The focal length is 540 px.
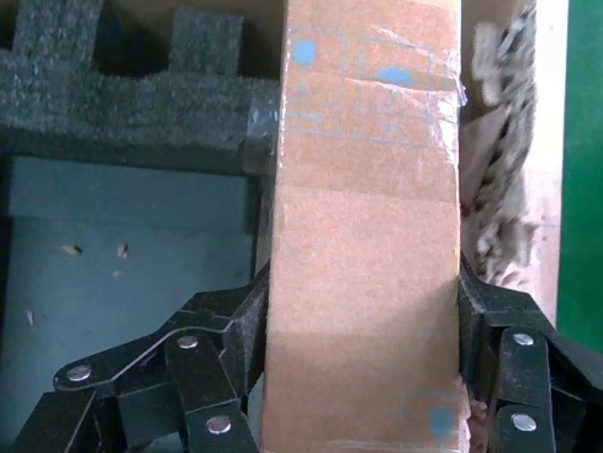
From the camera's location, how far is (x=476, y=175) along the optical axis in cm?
17.6

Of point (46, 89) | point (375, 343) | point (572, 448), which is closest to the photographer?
point (572, 448)

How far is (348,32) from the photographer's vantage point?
0.151 meters

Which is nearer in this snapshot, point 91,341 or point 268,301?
point 268,301

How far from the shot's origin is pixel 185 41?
322 mm

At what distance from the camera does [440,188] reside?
145 millimetres

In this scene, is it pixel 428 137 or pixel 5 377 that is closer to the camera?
pixel 428 137

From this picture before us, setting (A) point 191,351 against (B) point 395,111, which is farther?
(B) point 395,111

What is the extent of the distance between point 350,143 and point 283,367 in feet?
0.202

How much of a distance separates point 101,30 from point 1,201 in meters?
0.133

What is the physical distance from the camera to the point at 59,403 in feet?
0.320

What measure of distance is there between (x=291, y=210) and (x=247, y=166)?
0.201 m

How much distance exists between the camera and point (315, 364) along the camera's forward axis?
13.6 cm

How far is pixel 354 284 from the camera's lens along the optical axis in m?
0.140

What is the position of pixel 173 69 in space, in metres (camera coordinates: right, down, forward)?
(-0.073, -0.090, 0.321)

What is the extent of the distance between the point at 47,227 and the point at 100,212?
46 mm

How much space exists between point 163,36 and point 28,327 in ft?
0.709

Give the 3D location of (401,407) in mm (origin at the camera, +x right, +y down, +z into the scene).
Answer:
(26, 47, 135)

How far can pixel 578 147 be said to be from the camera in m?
1.029

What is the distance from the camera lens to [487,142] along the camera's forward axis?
6.79 inches

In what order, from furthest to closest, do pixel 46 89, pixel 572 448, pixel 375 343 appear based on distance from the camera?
1. pixel 46 89
2. pixel 375 343
3. pixel 572 448

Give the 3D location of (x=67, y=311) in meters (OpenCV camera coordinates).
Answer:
(-0.162, 0.060, 0.381)

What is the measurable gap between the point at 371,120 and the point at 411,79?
0.054 ft
